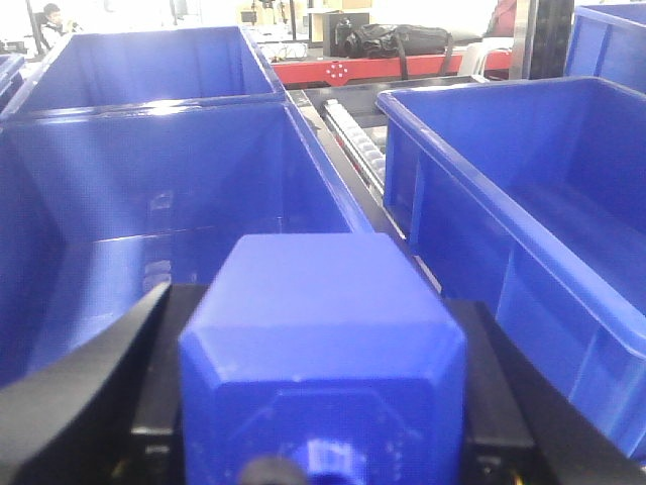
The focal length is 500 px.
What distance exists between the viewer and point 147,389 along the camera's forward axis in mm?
86

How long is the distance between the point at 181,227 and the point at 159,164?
0.10 m

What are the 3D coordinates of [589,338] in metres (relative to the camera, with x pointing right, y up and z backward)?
(0.189, -0.079, -0.338)

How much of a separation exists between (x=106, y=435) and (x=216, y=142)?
586mm

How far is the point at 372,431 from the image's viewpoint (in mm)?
67

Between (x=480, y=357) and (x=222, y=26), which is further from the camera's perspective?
(x=222, y=26)

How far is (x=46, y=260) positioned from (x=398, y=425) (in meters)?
0.64

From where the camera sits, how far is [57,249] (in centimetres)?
63.8

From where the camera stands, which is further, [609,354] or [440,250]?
[440,250]

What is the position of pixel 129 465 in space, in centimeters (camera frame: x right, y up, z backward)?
(-2.8, -3.8, -7.9)

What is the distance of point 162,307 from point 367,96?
119.1 centimetres

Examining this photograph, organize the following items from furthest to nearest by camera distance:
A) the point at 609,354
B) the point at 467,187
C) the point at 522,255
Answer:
the point at 467,187
the point at 522,255
the point at 609,354

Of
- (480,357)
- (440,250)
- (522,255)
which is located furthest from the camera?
(440,250)

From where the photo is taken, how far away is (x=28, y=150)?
1.938ft

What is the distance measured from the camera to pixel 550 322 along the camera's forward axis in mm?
376

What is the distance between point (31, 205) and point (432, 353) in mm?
633

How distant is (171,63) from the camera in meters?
1.02

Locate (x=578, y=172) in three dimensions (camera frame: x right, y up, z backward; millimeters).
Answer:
(412, 74, -767)

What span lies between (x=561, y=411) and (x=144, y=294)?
551 mm

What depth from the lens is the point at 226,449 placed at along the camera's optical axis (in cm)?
6.8

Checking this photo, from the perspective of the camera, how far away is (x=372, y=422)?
67 mm

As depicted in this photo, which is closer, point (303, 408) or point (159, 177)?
point (303, 408)

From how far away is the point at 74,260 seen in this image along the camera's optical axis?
2.078 feet
